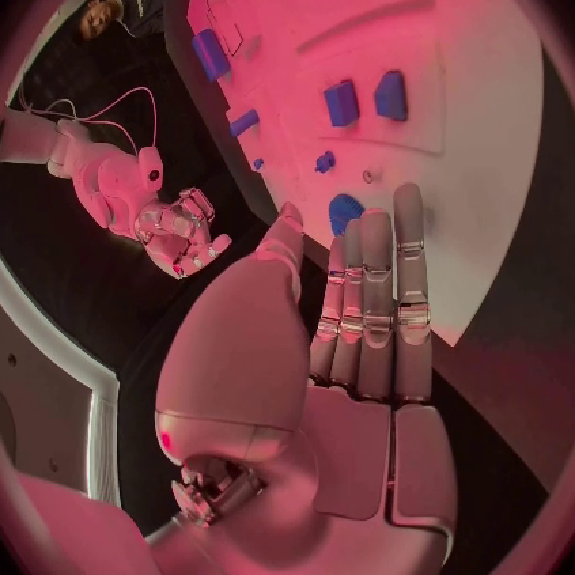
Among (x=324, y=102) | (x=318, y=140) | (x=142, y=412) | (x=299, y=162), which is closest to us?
(x=324, y=102)

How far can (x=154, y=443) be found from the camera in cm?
70.5

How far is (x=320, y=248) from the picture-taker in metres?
0.335

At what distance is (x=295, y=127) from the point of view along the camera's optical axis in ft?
0.554

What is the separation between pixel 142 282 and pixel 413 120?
60.25 inches

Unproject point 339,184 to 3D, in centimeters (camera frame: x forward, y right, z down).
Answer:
(17.4, 5.3, -8.6)

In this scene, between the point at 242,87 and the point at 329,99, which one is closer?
the point at 329,99

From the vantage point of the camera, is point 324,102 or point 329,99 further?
point 324,102

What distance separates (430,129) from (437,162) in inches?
0.76

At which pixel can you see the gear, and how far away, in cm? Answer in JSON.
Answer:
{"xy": [344, 211], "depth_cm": 17.5}

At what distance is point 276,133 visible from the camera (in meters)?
0.201

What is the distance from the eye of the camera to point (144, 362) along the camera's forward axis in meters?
1.062

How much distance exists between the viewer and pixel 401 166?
10.2 centimetres

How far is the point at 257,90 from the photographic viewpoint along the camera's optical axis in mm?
166

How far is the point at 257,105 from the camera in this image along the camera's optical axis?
0.182 metres

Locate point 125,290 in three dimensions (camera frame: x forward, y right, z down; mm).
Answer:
(1059, -1201, 30)

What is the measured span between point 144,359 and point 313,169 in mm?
1489

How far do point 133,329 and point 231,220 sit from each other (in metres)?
1.072
